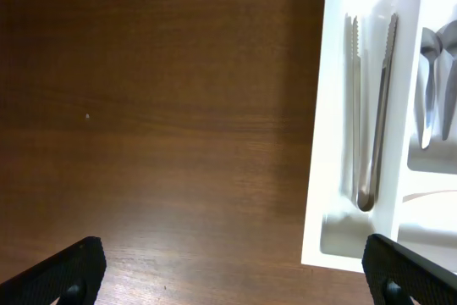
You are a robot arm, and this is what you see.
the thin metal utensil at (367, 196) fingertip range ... 28.9 cm
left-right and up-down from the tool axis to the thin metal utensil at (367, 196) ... right: 16.1 cm, down: 12.2 cm
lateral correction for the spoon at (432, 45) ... right
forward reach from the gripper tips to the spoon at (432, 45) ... 25.5 cm
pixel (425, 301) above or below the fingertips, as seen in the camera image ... below
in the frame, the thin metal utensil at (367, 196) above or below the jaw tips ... above
